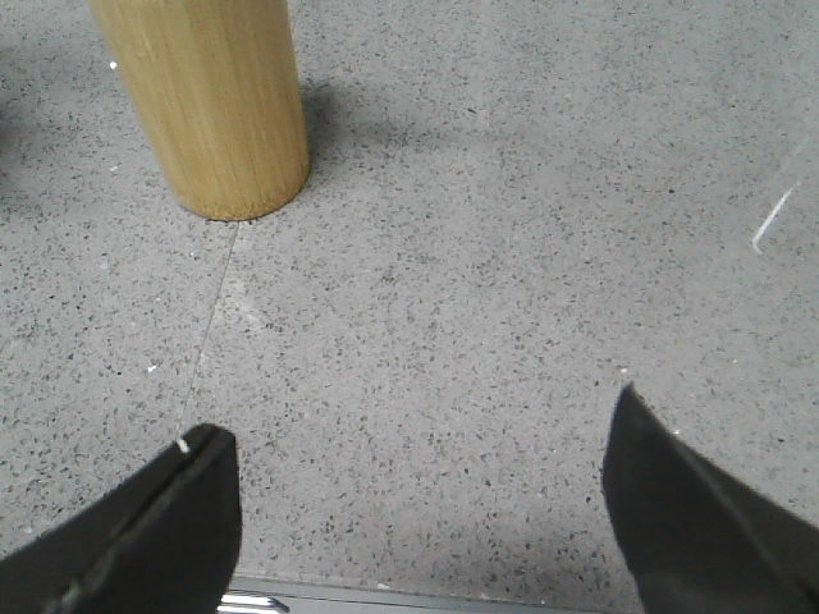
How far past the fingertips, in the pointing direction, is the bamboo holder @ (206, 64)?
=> Around 17.8 centimetres forward.
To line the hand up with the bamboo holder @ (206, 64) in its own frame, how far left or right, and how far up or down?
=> Move 8.6 centimetres left and 6.7 centimetres up.
